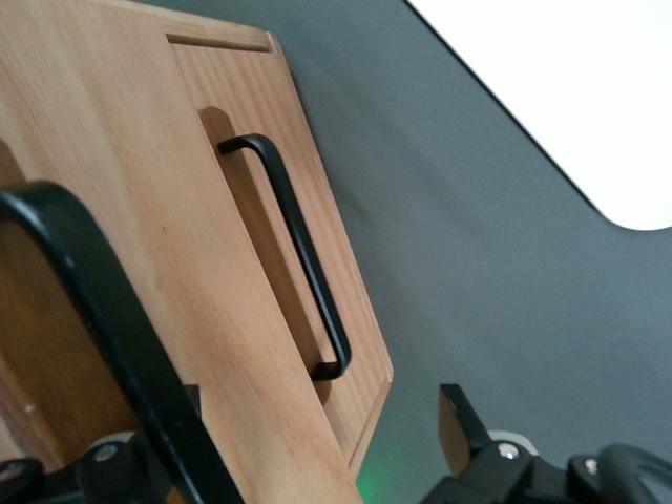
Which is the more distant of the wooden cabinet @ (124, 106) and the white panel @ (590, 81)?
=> The white panel.
